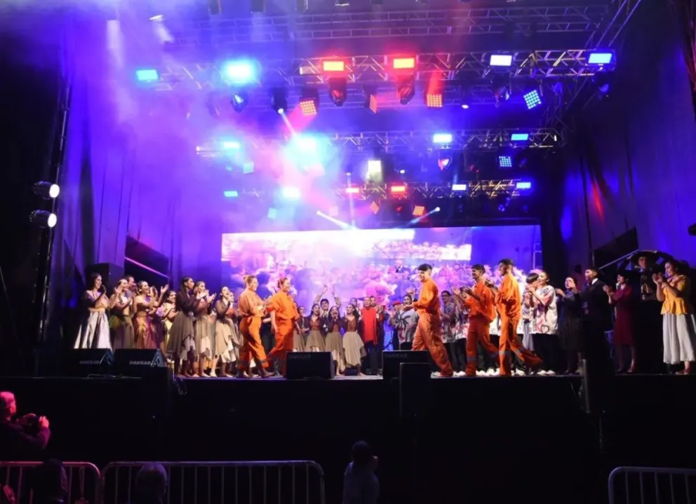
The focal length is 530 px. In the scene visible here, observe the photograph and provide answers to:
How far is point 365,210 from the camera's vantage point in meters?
19.0

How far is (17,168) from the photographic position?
9.14 meters

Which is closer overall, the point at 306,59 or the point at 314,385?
the point at 314,385

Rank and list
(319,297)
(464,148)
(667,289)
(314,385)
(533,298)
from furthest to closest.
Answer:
(464,148)
(319,297)
(533,298)
(667,289)
(314,385)

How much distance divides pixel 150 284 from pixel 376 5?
9.50 metres

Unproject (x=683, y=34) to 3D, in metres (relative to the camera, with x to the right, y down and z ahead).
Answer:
(5.69, -3.69, 9.03)

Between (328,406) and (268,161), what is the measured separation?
11.6 meters

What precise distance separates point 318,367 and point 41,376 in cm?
460

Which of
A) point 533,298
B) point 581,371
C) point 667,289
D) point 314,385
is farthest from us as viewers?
point 533,298

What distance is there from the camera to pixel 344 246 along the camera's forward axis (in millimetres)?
18391

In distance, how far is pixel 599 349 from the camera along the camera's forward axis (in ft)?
18.0

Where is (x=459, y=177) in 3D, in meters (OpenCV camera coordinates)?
(3.56, -2.38, 17.06)

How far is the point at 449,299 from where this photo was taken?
12484 mm

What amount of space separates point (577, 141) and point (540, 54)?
11.7 ft

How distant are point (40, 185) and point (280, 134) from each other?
28.2 feet

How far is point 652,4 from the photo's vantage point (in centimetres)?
1037

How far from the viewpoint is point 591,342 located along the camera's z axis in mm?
5637

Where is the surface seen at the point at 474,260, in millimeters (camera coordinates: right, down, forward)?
(4318, 287, 18156)

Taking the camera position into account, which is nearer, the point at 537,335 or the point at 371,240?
the point at 537,335

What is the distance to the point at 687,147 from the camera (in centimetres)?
926

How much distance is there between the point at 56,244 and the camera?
30.5ft

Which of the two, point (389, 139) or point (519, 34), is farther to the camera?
point (389, 139)

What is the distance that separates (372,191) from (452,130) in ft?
12.3
